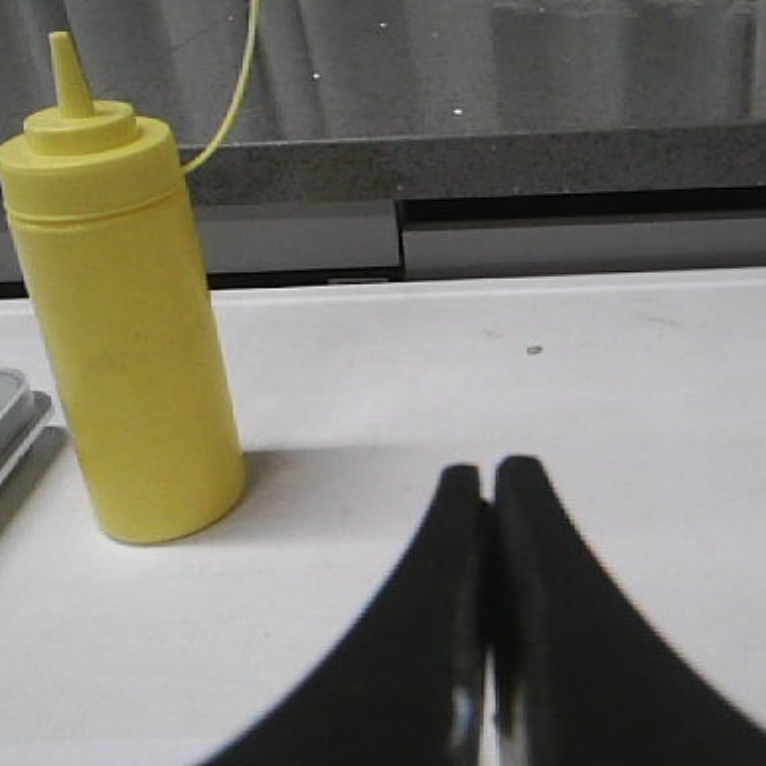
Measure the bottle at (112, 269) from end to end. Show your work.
Physical size ≈ 20.0 cm
Endpoints: (56, 32), (177, 537)
Size in pixels = sqrt((177 - 56)^2 + (537 - 32)^2) = 519 px
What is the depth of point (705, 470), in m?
0.42
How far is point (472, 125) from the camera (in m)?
0.58
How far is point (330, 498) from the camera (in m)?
0.42
